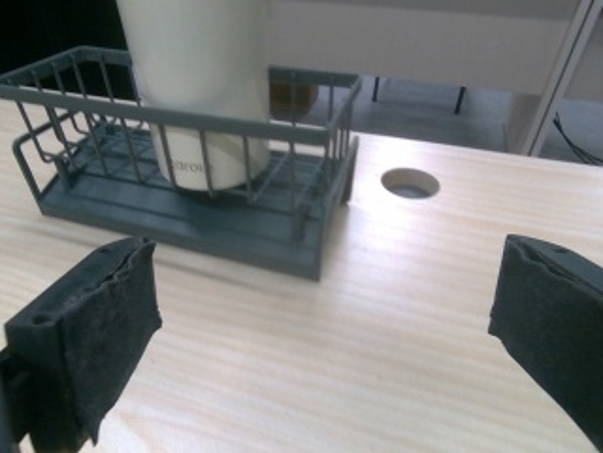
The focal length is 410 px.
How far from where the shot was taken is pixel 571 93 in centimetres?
134.4

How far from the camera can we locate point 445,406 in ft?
0.676

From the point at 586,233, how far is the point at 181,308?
11.87 inches

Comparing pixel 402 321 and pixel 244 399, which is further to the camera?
pixel 402 321

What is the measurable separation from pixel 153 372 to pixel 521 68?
4.833ft

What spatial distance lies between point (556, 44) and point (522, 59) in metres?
0.093

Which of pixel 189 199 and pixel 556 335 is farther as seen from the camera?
pixel 189 199

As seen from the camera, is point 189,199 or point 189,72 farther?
point 189,199

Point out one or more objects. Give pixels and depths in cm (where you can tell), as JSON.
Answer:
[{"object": "upright cream cup", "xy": [200, 85]}, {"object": "wooden table", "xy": [415, 312], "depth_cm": 25.2}]

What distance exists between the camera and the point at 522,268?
0.086 m

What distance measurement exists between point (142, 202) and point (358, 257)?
0.167 meters

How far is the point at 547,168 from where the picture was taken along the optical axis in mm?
390

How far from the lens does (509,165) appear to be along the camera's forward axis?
393mm

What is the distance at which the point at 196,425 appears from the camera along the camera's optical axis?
0.194 metres

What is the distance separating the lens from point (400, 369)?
0.222 metres

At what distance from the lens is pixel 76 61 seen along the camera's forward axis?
315 millimetres

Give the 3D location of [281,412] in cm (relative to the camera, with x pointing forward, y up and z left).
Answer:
(20.1, -9.1, 1.0)

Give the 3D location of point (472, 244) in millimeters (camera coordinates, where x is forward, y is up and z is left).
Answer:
(304, -13, -124)
